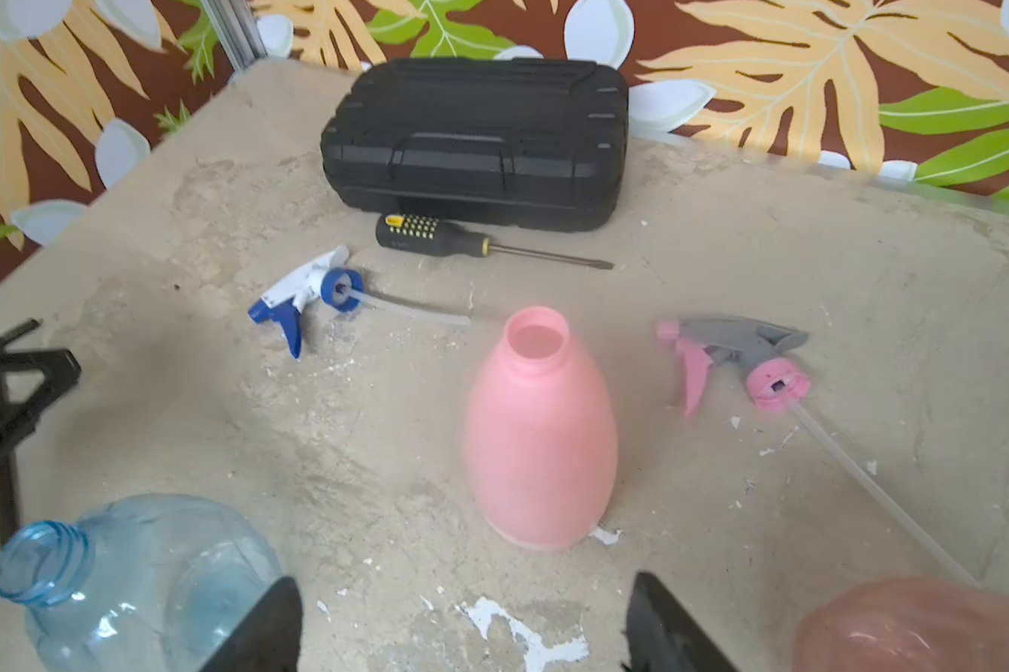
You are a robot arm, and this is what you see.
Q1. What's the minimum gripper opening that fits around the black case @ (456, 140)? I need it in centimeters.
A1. 13.9 cm

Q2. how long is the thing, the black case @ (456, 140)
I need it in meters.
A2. 0.244 m

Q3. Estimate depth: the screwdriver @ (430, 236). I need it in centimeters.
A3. 40.2 cm

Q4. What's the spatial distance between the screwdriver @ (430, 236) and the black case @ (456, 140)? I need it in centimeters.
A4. 7.2 cm

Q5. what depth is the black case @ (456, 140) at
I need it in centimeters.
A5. 39.4 cm

